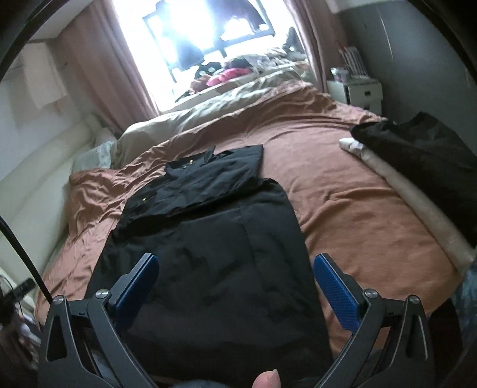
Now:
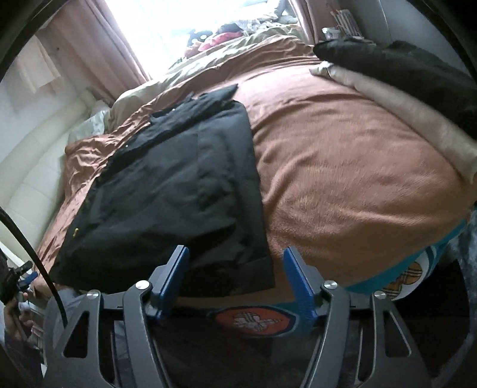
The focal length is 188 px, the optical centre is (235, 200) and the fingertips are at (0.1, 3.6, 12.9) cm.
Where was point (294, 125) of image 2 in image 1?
[339, 232]
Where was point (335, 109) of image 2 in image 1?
[373, 211]
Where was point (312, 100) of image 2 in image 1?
[352, 197]
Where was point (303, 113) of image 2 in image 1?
[345, 215]
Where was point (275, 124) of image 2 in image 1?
[322, 229]
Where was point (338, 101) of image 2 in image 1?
[374, 200]
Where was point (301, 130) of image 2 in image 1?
[345, 239]
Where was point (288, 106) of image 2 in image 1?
[332, 206]
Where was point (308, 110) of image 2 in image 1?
[350, 212]
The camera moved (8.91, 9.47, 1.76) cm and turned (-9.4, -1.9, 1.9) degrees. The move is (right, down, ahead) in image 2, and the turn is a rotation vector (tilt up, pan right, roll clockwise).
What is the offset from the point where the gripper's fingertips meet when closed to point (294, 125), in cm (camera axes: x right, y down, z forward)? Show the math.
In image 1: (339, 232)
Lens distortion: too large to triangulate
Depth ≈ 22.4 cm
Right of the camera ≈ 7.9 cm
Down from the camera ≈ -9.9 cm
Offset = (right, down, depth) - fingertips = (7.9, -9.9, 22.4) - (0.1, 3.6, 12.9) = (7.8, -13.5, 9.5) cm
Would the fingertips close on that exact spot? no
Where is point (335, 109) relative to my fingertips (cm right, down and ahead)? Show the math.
In image 1: (373, 211)
Lens distortion: too large to triangulate
Depth ≈ 21.1 cm
Right of the camera ≈ 14.1 cm
Down from the camera ≈ -12.8 cm
Offset = (right, down, depth) - fingertips = (14.1, -12.8, 21.1) - (0.1, 3.6, 12.9) = (14.0, -16.4, 8.2) cm
Would the fingertips close on that exact spot? no
